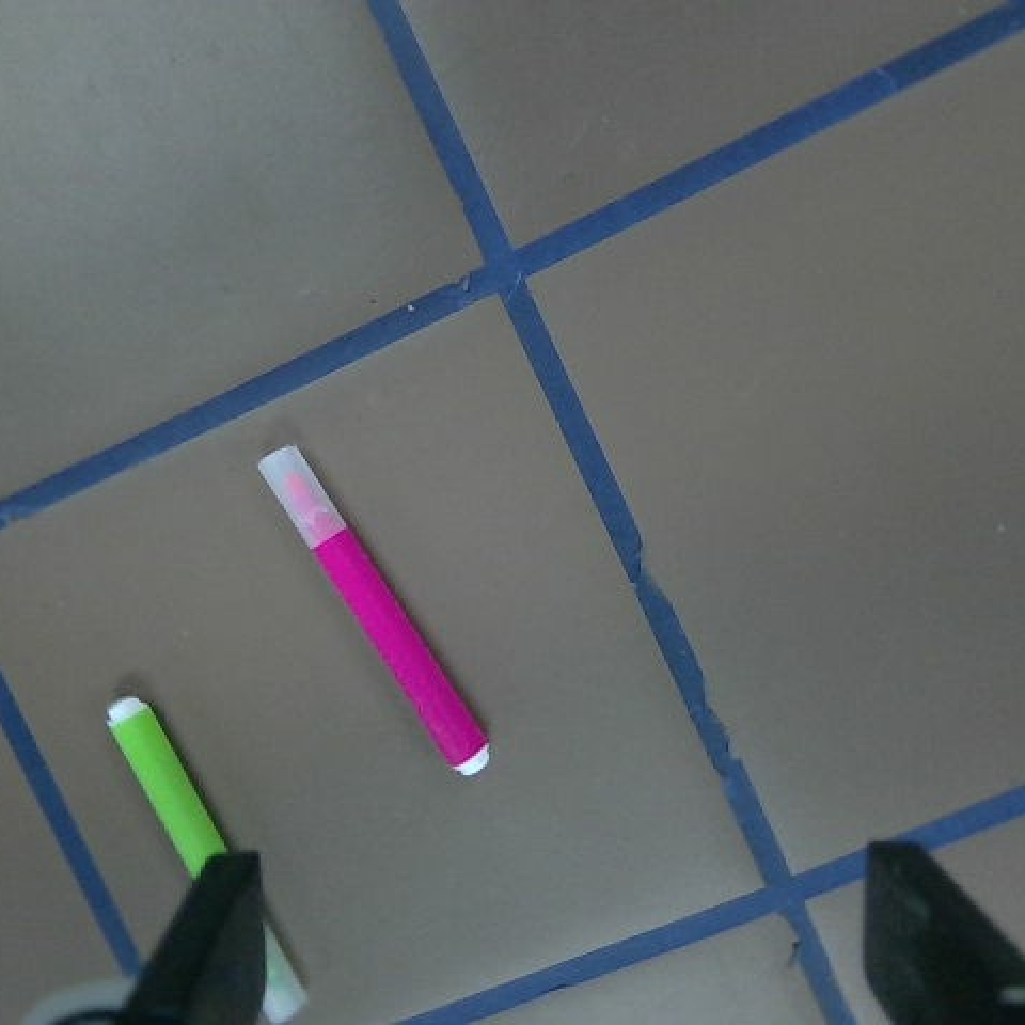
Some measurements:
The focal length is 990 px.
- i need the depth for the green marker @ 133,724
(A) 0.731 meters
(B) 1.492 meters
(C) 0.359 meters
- C
